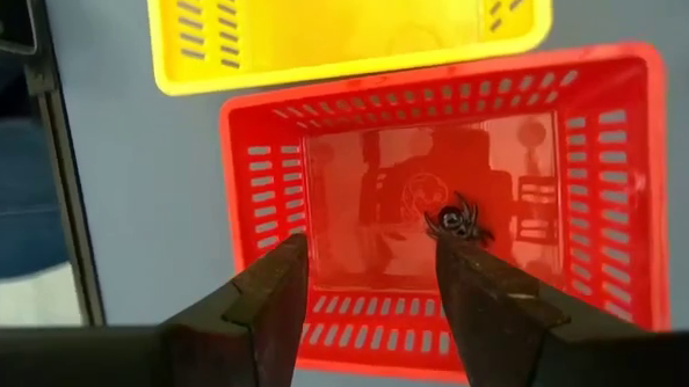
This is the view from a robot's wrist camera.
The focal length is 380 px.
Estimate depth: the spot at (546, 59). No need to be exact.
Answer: 12cm
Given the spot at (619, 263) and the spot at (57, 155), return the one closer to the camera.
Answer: The spot at (619, 263)
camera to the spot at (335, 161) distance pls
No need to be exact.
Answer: 20cm
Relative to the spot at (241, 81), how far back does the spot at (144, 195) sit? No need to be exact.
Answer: 10cm
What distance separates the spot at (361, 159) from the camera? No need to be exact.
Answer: 20cm
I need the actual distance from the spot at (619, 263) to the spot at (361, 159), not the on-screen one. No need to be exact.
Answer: 12cm
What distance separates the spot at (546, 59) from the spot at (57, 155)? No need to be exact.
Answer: 30cm
